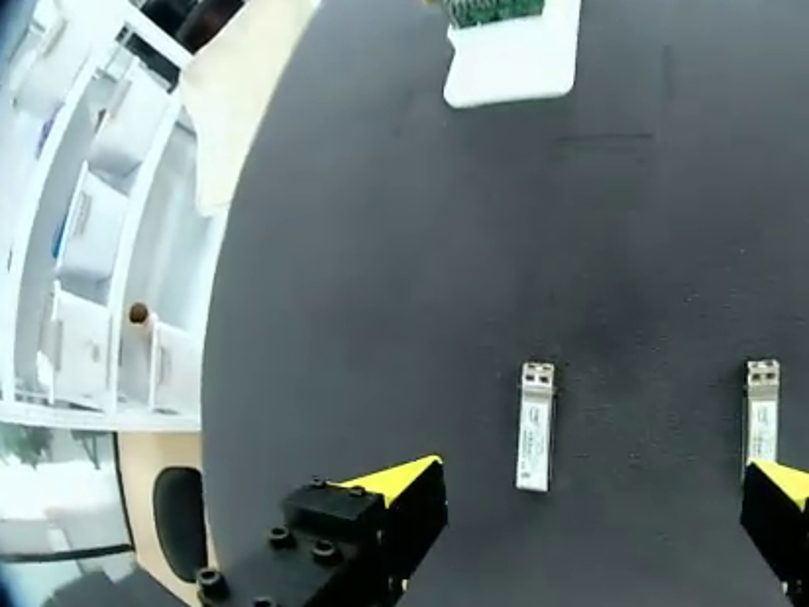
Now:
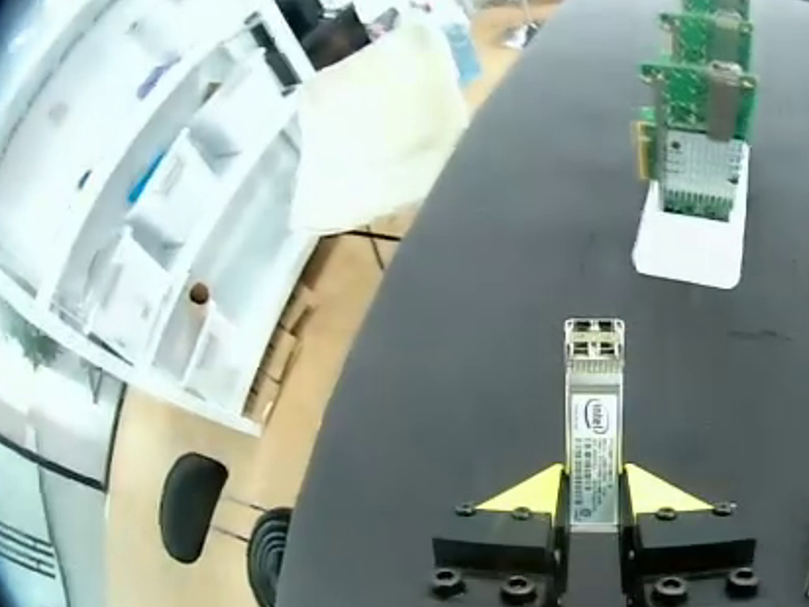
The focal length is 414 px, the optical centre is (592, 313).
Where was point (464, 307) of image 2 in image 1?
[289, 210]
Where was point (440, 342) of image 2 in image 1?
[273, 256]
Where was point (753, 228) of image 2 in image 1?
[590, 29]
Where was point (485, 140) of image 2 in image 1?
[312, 44]
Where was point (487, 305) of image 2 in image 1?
[308, 199]
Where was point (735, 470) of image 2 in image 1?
[599, 318]
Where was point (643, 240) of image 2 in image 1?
[452, 73]
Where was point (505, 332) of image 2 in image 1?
[324, 221]
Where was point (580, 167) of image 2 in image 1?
[397, 31]
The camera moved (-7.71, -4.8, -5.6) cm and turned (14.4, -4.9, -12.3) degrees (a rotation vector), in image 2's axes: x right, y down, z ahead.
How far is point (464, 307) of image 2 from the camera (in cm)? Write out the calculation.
Match in image 1: (289, 210)
Lens distortion: too large to triangulate
Estimated depth ≈ 31.6 cm
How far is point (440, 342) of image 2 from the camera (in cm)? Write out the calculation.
Match in image 1: (273, 256)
Lens distortion: too large to triangulate
Estimated depth ≈ 30.5 cm
